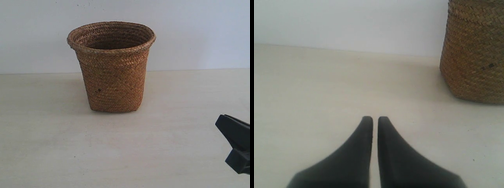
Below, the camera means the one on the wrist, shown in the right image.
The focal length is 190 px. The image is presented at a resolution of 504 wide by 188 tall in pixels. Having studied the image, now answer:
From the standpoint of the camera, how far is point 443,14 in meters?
0.597

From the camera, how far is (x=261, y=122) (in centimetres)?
37.6

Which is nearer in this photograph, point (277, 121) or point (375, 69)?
point (277, 121)

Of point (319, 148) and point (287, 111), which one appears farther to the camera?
point (287, 111)

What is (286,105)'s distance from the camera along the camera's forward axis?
42.1cm

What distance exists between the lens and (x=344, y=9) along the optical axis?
61.0cm

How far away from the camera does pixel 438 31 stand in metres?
0.629

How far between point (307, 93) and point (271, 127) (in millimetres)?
117

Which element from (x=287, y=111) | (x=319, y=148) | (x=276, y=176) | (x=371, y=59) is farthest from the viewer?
(x=371, y=59)

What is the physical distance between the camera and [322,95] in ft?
1.506

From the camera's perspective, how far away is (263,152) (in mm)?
318

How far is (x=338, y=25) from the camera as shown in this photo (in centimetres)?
64.0

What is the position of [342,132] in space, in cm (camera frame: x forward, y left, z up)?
(36.4, 6.7, -8.8)

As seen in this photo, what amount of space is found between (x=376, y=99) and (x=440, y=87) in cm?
18.2

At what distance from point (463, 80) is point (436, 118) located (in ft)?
0.366

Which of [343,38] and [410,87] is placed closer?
[410,87]

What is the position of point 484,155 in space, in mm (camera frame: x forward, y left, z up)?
(336, -184, -121)

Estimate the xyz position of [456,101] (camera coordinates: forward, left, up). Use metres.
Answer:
(0.467, -0.190, -0.038)

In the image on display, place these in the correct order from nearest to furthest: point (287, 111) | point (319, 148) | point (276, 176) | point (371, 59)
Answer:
point (276, 176)
point (319, 148)
point (287, 111)
point (371, 59)

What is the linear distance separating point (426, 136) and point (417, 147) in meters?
0.035

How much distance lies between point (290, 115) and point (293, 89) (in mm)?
95

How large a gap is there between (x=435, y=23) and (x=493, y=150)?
0.413 meters

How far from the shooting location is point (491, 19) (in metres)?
0.354
